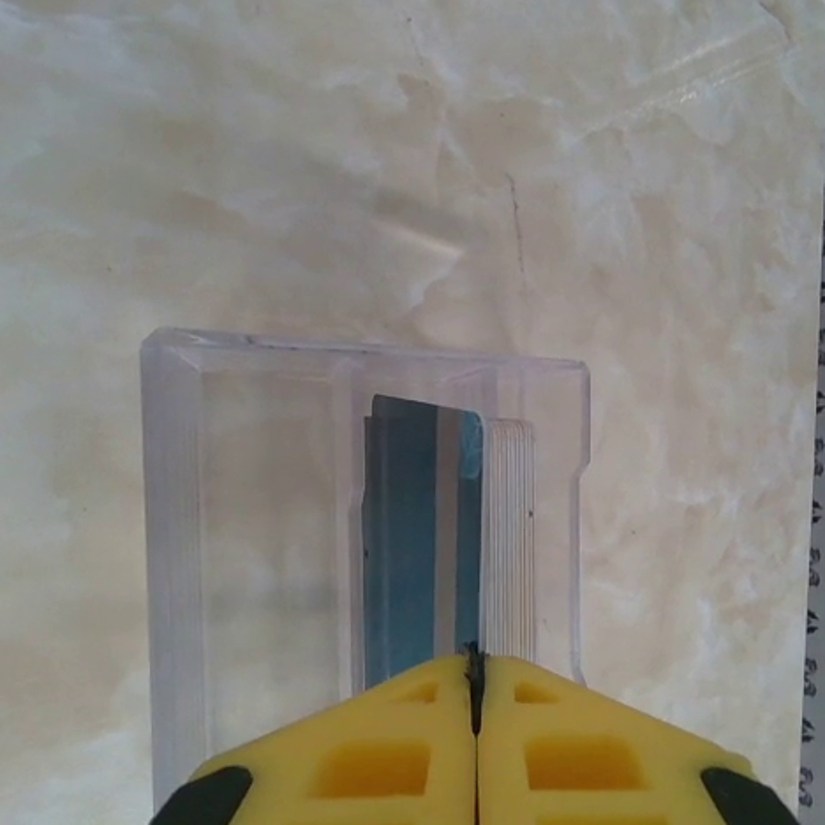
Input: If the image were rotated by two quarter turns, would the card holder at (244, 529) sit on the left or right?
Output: right
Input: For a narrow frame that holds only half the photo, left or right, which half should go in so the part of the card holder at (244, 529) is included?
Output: left
